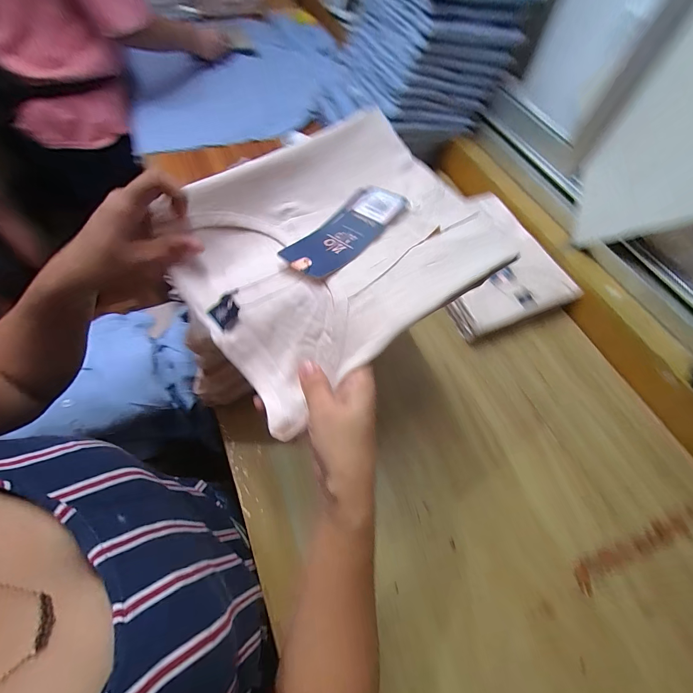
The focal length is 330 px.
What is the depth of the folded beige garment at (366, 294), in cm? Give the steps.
Endpoints: (269, 433), (509, 235)
Physical size ≈ 26.6 cm
Size in pixels = √((509 − 269)² + (433 − 235)²) = 311 px
Distance = focal length × physical size / size in pixels = 330 × 26.6 / 311 = 28.2 cm
